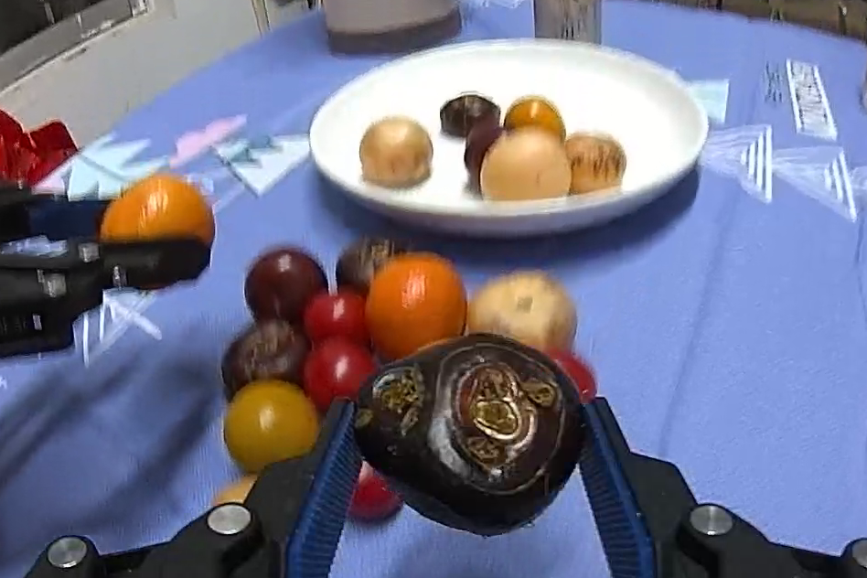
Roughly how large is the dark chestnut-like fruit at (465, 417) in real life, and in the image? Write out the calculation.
Actual span ≈ 4.2 cm
Edge pixels: (407, 358), (550, 503)
Apparent span = √((550 − 407)² + (503 − 358)²) = 204 px
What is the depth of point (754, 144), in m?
0.36
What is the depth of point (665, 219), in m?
0.30
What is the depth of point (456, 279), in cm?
22.9
